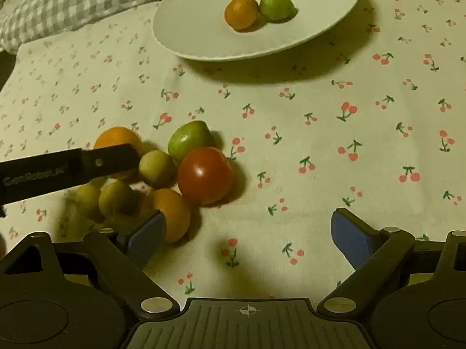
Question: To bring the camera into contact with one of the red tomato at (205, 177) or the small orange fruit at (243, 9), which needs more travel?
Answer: the small orange fruit

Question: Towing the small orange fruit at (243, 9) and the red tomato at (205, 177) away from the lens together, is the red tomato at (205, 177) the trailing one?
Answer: yes

